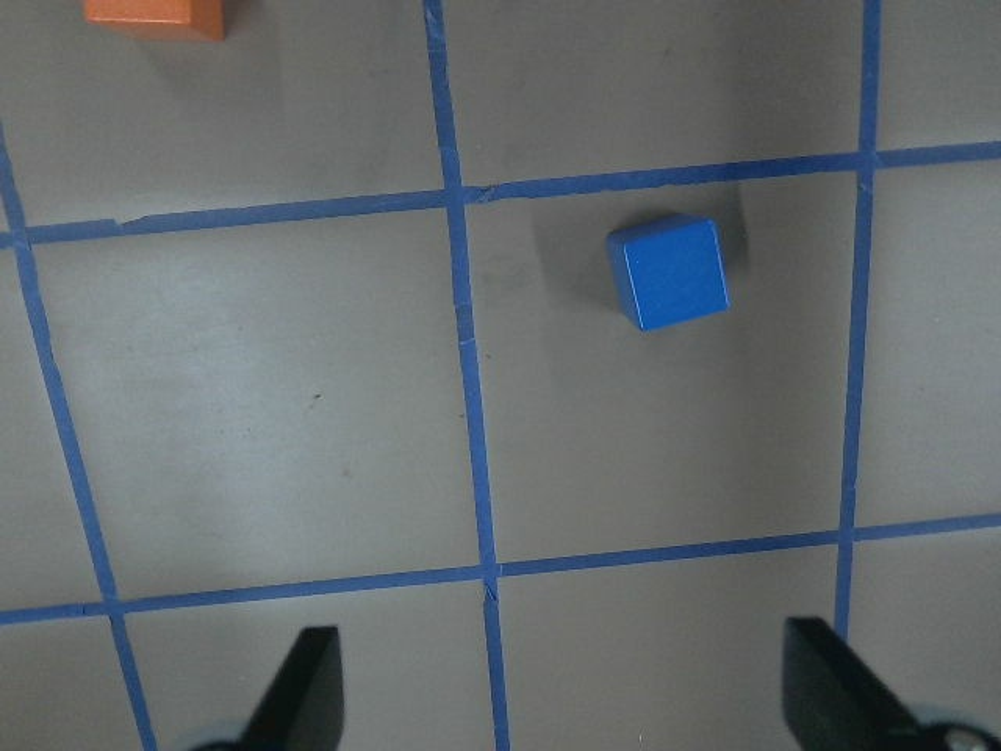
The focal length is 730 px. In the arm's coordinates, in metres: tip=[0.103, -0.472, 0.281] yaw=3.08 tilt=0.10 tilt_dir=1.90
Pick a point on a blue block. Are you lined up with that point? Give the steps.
Blue block: pixel (665, 262)
Going straight down, the gripper lands at: (505, 373)
Gap right in the image ≈ 0.082 m
Gap up in the image ≈ 0.068 m
Image right, in the arm's axes = (cos(yaw), sin(yaw)) = (cos(3.08), sin(3.08)) = (-0.998, 0.062)
Image up, in the arm's axes = (-sin(yaw), cos(yaw)) = (-0.062, -0.998)
Move = gap right × image right + gap up × image up = 0.082 × (-0.998, 0.062) + 0.068 × (-0.062, -0.998) = (-0.086, -0.063) m
Target = tip + move = (0.103, -0.472) + (-0.086, -0.063) = (0.017, -0.535) m
Length of the move = √((-0.086)² + (-0.063)²) = 0.107 m
Lined up (within 0.02 m)? 0.107 ≥ 0.02, so no
